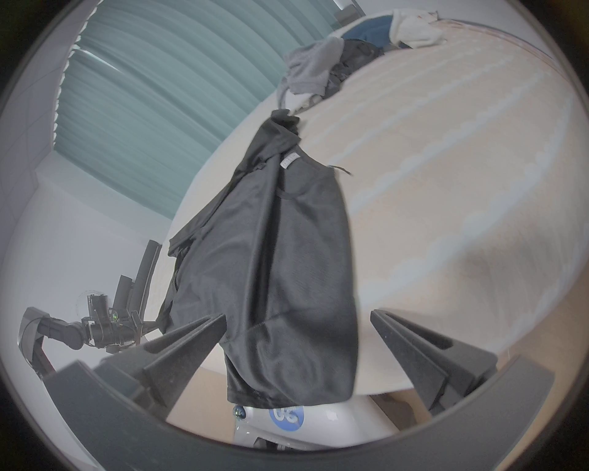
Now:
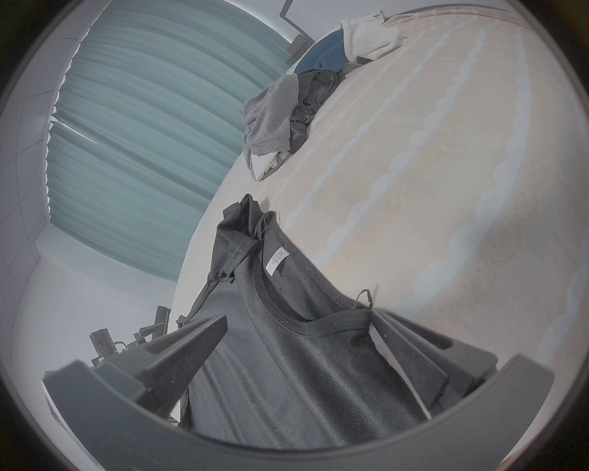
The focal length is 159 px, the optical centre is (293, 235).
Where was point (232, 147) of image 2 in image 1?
[256, 94]
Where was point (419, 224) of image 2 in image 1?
[406, 138]
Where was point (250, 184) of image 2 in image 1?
hidden
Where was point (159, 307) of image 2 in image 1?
[150, 241]
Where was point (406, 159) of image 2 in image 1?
[408, 109]
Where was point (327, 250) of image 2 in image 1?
[342, 151]
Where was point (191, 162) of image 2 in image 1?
[211, 100]
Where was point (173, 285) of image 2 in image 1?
[167, 221]
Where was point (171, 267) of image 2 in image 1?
[169, 203]
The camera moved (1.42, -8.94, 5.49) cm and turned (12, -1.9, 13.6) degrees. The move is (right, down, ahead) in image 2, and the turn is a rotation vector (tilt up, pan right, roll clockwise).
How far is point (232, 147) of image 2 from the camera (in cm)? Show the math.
In image 1: (256, 94)
Lens distortion: too large to triangulate
Depth by eye ≈ 130.4 cm
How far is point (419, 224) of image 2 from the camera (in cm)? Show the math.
In image 1: (406, 138)
Lens distortion: too large to triangulate
Depth by eye ≈ 8.6 cm
